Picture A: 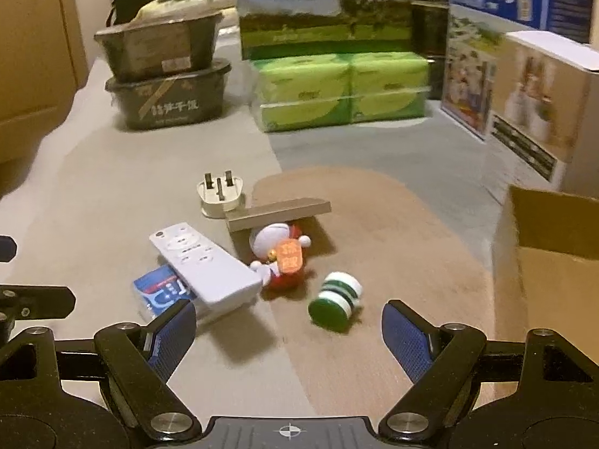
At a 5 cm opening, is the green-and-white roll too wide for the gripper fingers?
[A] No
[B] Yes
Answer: [A]
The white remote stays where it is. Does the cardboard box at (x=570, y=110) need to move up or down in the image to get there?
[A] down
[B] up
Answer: [A]
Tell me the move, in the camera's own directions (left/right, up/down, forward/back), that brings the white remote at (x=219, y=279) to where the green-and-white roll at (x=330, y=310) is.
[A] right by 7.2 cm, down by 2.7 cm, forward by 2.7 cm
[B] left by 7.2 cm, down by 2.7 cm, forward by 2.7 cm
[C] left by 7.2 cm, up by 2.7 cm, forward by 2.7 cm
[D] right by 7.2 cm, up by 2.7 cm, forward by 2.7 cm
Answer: [A]
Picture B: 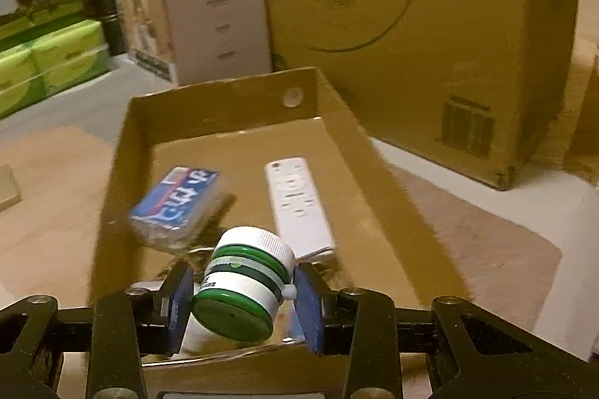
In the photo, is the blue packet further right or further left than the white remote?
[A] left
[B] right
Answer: [A]
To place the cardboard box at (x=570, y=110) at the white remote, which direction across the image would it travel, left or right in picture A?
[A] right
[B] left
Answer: [B]
